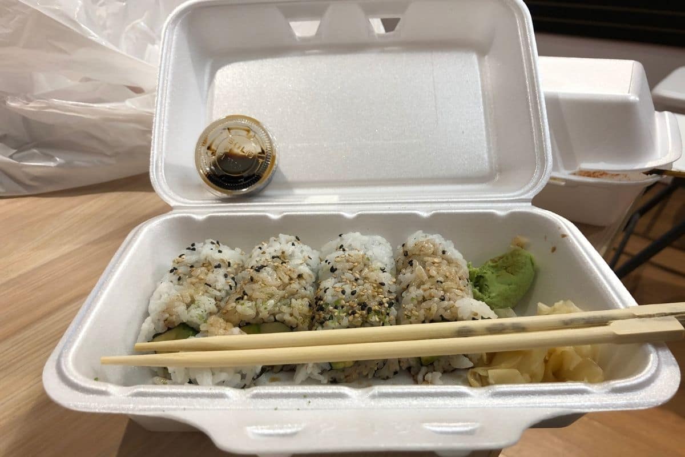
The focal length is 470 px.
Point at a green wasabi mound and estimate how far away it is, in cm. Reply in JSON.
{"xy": [503, 279], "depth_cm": 23.6}
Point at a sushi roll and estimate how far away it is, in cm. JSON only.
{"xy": [434, 296], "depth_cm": 21.9}
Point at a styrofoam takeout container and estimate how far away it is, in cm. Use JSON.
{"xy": [601, 136], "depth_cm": 26.7}
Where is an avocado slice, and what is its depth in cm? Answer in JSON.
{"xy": [265, 328], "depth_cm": 22.3}
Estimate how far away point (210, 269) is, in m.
0.238
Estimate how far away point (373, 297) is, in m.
0.223
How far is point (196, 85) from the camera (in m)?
0.289
